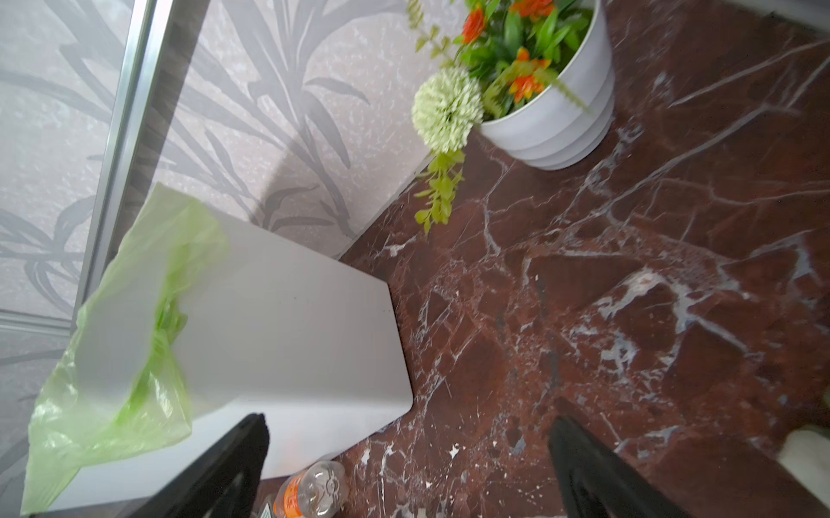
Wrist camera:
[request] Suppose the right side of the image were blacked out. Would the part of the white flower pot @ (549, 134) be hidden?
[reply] yes
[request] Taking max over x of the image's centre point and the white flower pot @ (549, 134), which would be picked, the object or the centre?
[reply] the object
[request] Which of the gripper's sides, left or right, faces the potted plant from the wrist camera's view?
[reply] right
